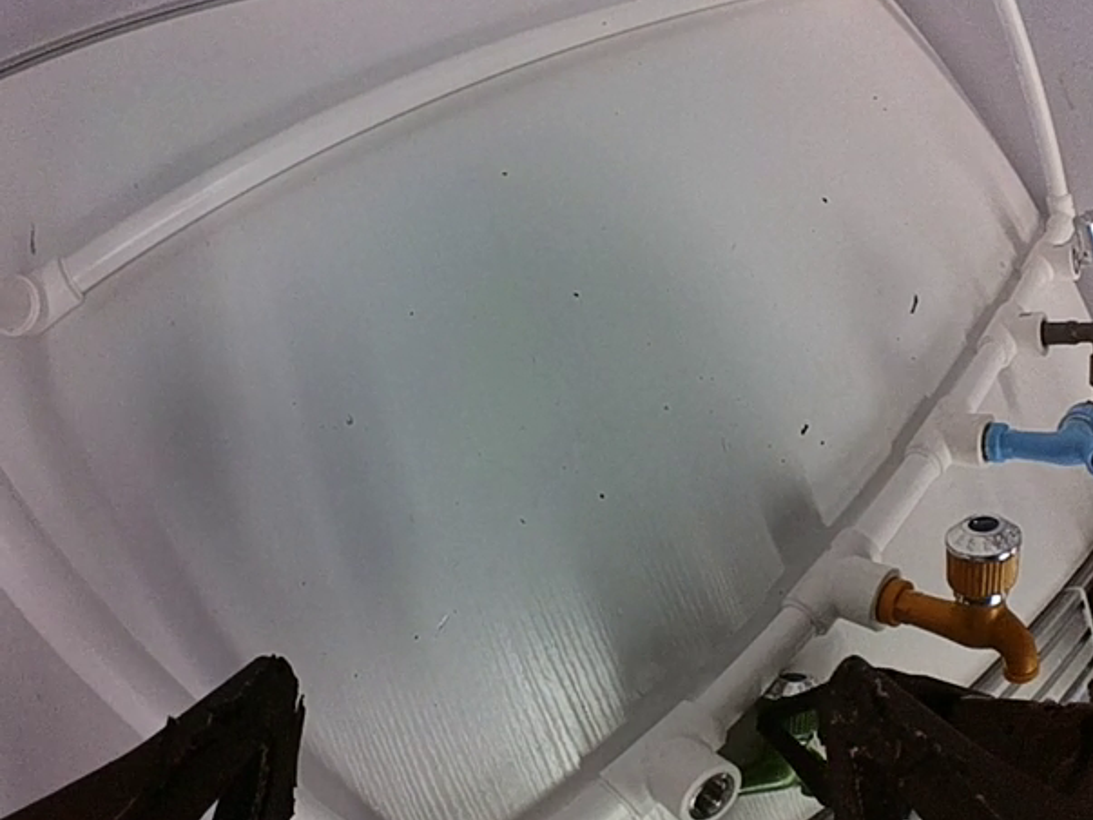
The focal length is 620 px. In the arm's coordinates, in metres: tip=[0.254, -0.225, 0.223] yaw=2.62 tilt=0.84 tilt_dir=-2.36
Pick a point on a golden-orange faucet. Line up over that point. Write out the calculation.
Golden-orange faucet: pixel (976, 619)
Spot straight below the gripper: (443, 629)
Gap right in the picture ≈ 0.237 m
Gap up in the picture ≈ -0.008 m
Picture right, in the arm's axes = (cos(yaw), sin(yaw)) = (cos(2.62), sin(2.62)) = (-0.867, 0.498)
Picture up, in the arm's axes = (-sin(yaw), cos(yaw)) = (-0.498, -0.867)
Move = gap right × picture right + gap up × picture up = 0.237 × (-0.867, 0.498) + (-0.008) × (-0.498, -0.867) = (-0.201, 0.125) m
New position = tip + move = (0.254, -0.225) + (-0.201, 0.125) = (0.053, -0.100) m
Distance to move = √((-0.201)² + 0.125²) = 0.237 m
Lined up before the move (within 0.02 m)? 0.237 ≥ 0.02, so no
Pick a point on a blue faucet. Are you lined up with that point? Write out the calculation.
Blue faucet: pixel (1081, 439)
Spot straight below the gripper: (443, 629)
Gap right in the picture ≈ 0.361 m
Gap up in the picture ≈ 0.084 m
Picture right, in the arm's axes = (cos(yaw), sin(yaw)) = (cos(2.62), sin(2.62)) = (-0.867, 0.498)
Picture up, in the arm's axes = (-sin(yaw), cos(yaw)) = (-0.498, -0.867)
Move = gap right × picture right + gap up × picture up = 0.361 × (-0.867, 0.498) + 0.084 × (-0.498, -0.867) = (-0.355, 0.107) m
New position = tip + move = (0.254, -0.225) + (-0.355, 0.107) = (-0.101, -0.118) m
Distance to move = √((-0.355)² + 0.107²) = 0.371 m
Lined up (within 0.02 m)? 0.371 ≥ 0.02, so no
